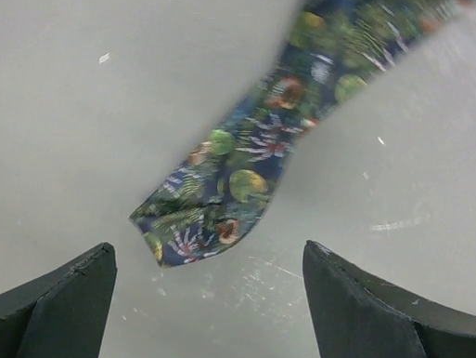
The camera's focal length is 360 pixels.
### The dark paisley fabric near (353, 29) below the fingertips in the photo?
Nope

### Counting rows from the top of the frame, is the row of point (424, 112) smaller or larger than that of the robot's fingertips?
Smaller

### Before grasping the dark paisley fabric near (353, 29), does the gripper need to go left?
Nope

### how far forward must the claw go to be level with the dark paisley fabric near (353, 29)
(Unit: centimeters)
Roughly 12.1 centimeters

